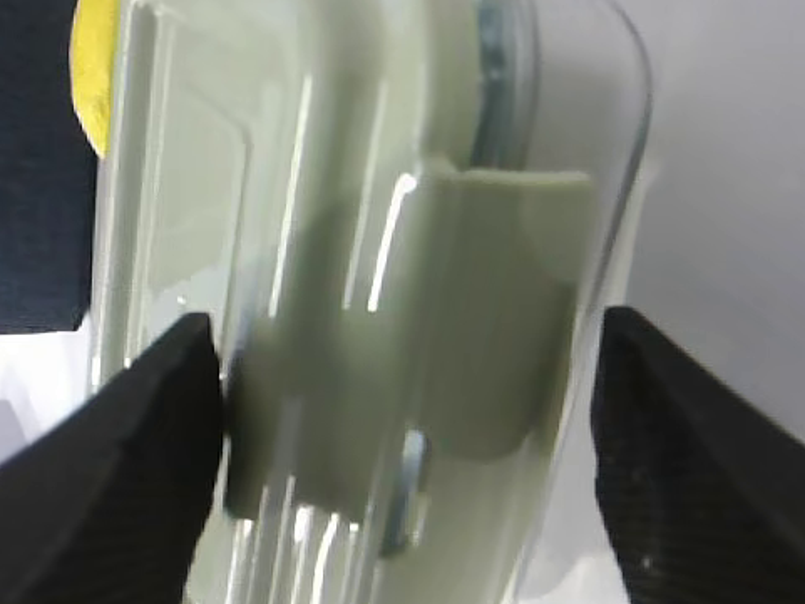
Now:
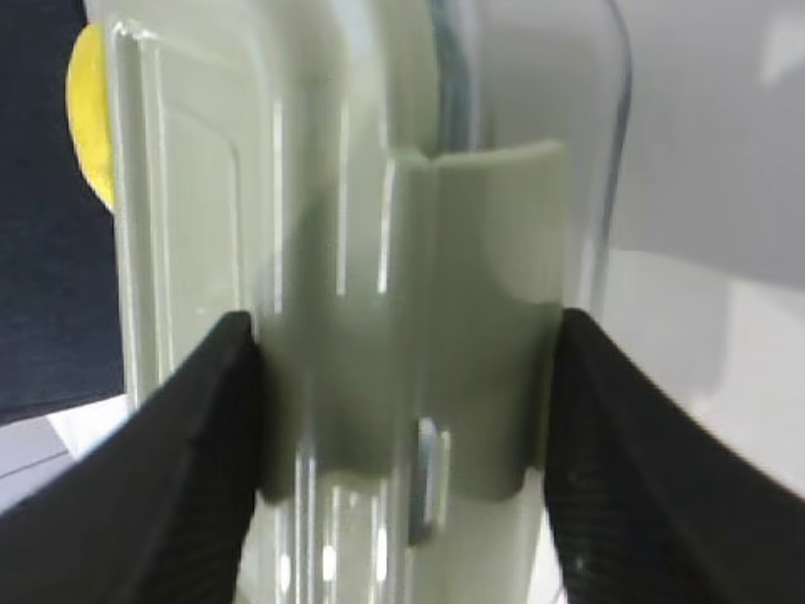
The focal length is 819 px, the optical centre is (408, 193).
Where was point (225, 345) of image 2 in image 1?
on the gripper
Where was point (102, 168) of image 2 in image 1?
[95, 99]
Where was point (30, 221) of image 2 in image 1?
[0, 135]
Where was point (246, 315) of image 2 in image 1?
moved
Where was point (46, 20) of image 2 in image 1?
out of view
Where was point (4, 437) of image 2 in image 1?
out of view
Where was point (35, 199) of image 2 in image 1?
[11, 114]
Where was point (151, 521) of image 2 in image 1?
on the gripper
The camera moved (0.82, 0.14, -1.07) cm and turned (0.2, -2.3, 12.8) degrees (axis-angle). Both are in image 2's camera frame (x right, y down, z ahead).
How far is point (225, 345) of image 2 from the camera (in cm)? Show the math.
In image 1: it moves with the camera, so can't triangulate
Estimated depth ~ 10.2 cm
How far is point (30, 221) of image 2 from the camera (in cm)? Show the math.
In image 1: (0, 135)
Lens distortion: small
Without the rotation = (0, 135) rotated by (-0.2, 2.3, -12.8) degrees = (38, 225)
Parallax in x = 38 - 30 = 8 px, too small to triangulate
Estimated depth ~ 35.9 cm
